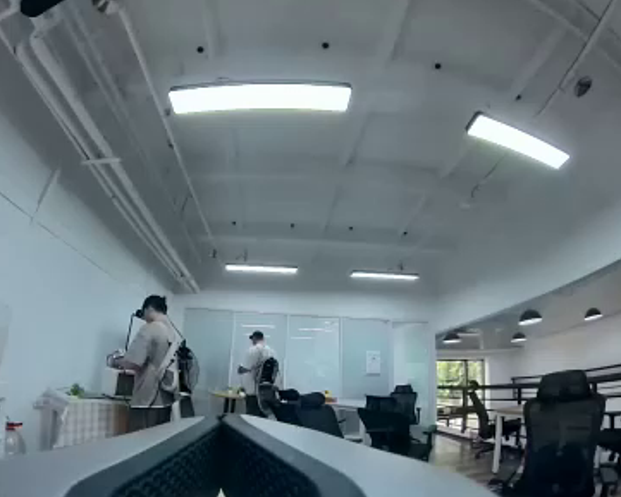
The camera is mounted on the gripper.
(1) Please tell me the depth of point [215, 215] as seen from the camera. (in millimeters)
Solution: Somewhere near 4242 millimeters.
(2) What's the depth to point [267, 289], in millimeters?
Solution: 5268 millimeters, roughly.
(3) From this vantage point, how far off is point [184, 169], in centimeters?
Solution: It's about 225.6 centimeters away.
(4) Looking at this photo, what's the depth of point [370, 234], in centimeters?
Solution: Somewhere near 491.4 centimeters.
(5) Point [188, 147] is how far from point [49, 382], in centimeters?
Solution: I'd say 305.6 centimeters.
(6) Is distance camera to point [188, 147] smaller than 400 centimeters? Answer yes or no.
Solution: yes
